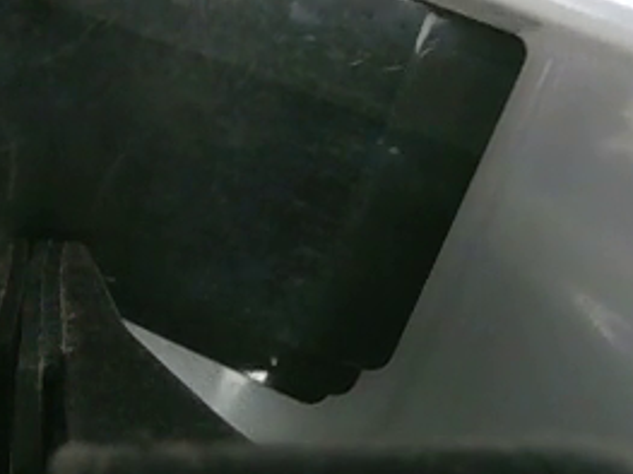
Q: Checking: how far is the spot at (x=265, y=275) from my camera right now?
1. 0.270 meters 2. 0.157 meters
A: 2
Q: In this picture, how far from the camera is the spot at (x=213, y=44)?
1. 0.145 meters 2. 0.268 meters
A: 1
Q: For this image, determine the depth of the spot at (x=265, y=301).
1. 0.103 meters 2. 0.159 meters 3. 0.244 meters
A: 2
